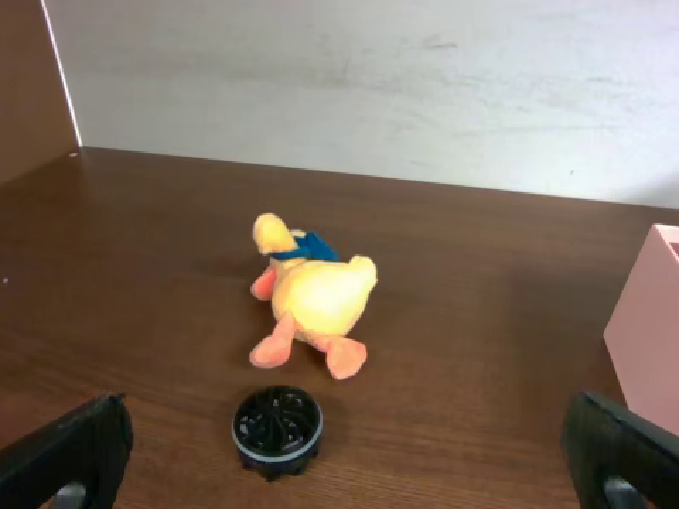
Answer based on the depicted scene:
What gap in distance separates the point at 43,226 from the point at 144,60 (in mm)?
263

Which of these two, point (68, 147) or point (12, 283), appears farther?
point (68, 147)

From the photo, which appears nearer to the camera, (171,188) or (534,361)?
(534,361)

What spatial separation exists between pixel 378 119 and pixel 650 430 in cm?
54.9

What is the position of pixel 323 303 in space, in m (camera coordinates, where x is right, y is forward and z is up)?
(-0.011, 0.321, -0.034)

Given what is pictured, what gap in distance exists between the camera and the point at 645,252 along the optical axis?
0.31 metres

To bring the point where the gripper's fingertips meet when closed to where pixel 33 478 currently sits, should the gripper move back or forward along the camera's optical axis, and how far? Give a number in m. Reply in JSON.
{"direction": "back", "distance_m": 0.027}

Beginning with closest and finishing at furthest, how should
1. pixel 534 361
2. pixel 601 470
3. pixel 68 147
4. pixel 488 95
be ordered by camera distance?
pixel 601 470
pixel 534 361
pixel 488 95
pixel 68 147

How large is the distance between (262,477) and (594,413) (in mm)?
222

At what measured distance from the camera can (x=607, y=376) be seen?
32.6cm

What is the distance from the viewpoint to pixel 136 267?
43.4 centimetres

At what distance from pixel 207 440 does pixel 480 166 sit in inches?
18.14

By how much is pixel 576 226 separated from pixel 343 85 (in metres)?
0.32

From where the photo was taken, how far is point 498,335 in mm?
363

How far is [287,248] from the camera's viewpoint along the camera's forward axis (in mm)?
346

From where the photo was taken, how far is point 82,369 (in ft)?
1.07

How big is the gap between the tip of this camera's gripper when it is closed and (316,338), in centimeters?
23.2

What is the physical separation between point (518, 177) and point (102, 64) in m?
0.58

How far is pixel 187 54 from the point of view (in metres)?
0.59

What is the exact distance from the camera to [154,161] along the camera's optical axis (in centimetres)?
65.2

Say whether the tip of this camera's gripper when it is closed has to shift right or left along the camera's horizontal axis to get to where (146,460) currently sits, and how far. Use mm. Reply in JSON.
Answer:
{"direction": "left", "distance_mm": 114}

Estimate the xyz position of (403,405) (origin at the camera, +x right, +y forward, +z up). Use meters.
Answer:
(0.043, 0.304, -0.100)

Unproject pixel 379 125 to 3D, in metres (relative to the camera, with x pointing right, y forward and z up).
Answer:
(0.052, 0.586, 0.165)

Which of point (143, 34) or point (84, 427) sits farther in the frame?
point (143, 34)

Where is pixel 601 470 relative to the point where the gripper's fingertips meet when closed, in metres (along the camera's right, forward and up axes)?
(0.046, -0.014, -0.005)

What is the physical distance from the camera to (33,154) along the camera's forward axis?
62.5 cm

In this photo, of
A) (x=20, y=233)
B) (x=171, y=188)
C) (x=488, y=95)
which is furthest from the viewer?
(x=171, y=188)
